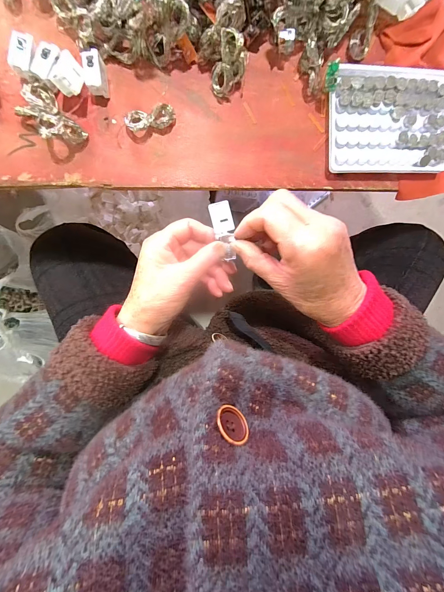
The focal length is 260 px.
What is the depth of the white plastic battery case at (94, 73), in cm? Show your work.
Opposite edges: (91, 48), (99, 97)
Actual size ≈ 4.1 cm
Size in pixels = √((99 − 91)² + (97 − 48)²) = 50 px
Distance = focal length × actual size / size in pixels = 260 × 4.1 / 50 = 21.3 cm
